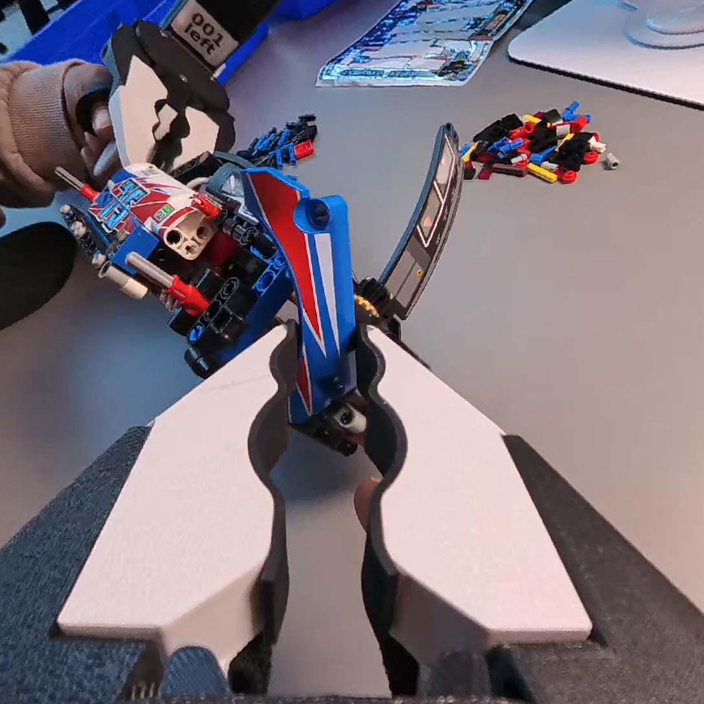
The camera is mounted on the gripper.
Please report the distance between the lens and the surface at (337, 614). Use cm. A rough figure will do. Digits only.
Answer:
21
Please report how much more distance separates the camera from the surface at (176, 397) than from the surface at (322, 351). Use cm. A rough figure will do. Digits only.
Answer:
17
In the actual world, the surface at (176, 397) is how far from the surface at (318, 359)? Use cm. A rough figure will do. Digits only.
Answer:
20
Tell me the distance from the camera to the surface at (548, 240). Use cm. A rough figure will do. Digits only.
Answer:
30
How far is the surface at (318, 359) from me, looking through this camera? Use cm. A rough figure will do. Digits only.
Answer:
14
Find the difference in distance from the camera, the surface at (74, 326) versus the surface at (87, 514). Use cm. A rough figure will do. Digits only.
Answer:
32
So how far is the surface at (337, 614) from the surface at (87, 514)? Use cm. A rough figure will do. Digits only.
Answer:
16
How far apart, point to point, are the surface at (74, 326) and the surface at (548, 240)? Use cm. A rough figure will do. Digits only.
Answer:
34
